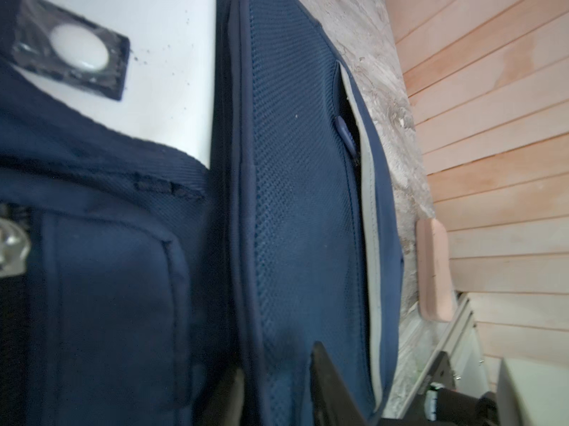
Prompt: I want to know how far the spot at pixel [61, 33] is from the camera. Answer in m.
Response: 0.064 metres.

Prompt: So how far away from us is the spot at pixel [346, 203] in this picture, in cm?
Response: 16.1 centimetres.

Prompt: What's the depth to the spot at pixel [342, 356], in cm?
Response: 12.3 centimetres.

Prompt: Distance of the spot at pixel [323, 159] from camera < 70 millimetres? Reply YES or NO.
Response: NO.

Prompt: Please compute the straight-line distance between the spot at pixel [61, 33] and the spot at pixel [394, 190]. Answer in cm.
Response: 43.0 centimetres.

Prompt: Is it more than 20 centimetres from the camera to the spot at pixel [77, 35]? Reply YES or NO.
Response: NO.

